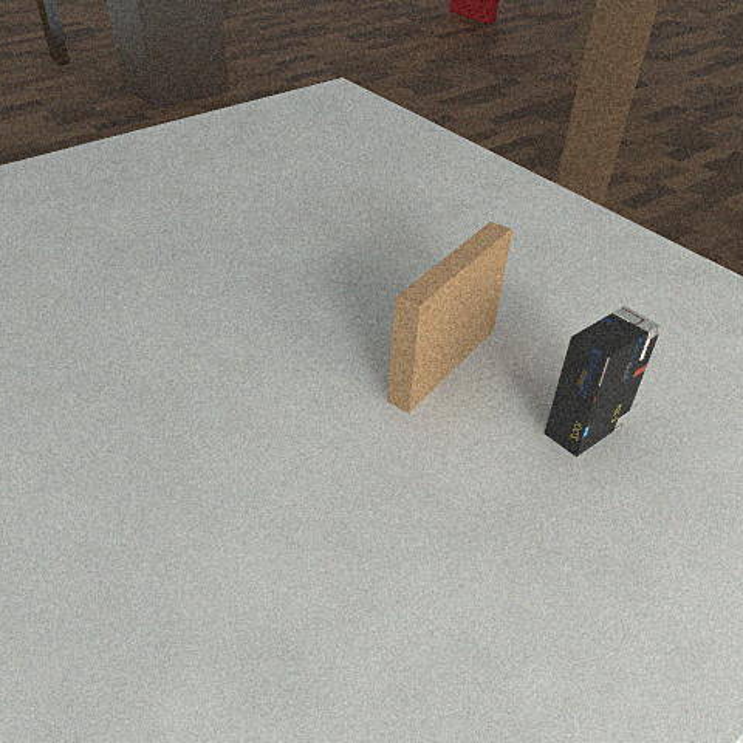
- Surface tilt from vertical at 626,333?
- 90°.
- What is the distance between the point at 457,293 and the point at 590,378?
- 9.5 cm.
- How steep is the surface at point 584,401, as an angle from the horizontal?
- 90°.
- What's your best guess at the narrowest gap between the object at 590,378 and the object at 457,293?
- 7.6 cm.
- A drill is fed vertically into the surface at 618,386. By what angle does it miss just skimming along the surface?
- 0°.
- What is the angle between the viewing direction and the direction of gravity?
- 49°.
